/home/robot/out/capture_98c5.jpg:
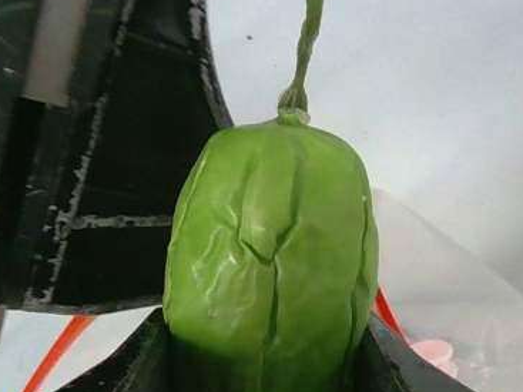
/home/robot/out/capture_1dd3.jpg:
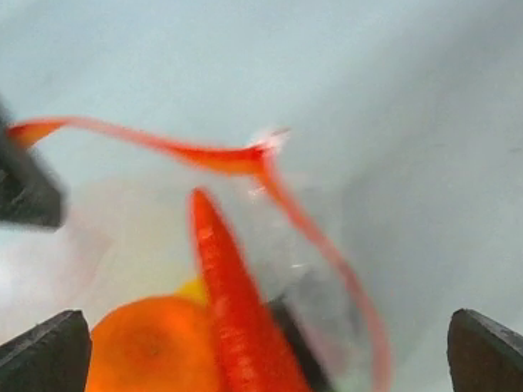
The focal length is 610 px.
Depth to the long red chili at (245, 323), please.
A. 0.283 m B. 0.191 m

A

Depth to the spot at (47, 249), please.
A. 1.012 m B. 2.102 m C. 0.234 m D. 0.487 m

D

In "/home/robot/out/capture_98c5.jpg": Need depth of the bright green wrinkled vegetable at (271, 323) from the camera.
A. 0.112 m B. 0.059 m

A

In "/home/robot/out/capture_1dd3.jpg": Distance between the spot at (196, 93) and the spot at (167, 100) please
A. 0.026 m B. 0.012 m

A

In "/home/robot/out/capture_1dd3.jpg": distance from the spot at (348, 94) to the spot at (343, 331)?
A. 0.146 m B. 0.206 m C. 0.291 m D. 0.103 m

B

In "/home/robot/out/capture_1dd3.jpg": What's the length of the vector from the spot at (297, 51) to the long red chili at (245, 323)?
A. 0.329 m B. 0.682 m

A

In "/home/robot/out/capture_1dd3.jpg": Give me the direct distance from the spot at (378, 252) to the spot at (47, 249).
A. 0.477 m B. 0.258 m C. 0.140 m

B

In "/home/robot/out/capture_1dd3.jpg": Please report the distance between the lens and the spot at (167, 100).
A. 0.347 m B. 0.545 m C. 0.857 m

B

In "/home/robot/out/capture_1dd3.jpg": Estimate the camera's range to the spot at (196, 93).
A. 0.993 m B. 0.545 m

B

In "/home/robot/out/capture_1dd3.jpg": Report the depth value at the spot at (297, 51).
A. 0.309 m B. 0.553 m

B

